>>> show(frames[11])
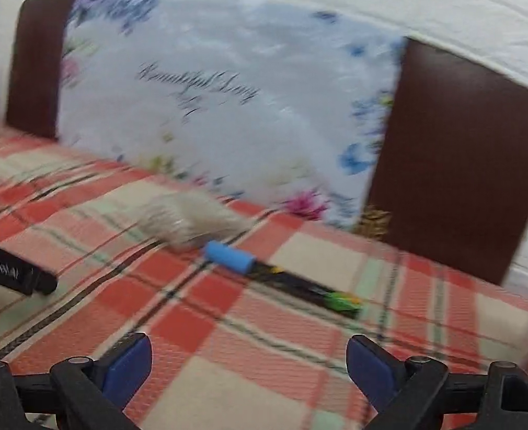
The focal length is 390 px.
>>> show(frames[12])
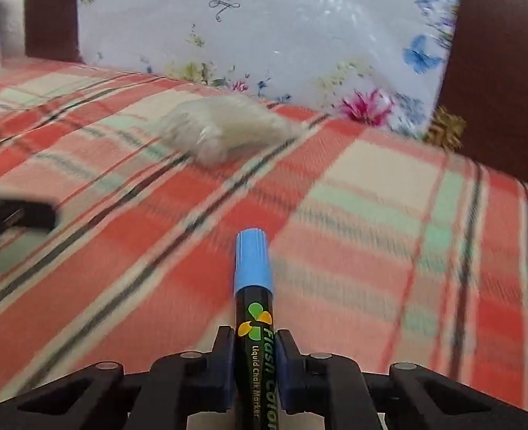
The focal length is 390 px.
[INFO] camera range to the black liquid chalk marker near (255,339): 123mm
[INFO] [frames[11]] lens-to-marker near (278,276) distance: 308mm
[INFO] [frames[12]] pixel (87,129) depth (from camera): 294mm
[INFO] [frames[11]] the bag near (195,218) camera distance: 320mm
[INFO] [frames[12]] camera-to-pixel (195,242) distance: 201mm
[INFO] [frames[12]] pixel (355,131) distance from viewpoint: 335mm
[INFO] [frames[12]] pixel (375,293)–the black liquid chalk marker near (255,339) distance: 87mm
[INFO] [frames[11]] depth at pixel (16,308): 210mm
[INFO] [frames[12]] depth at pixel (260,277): 162mm
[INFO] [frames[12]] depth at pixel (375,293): 187mm
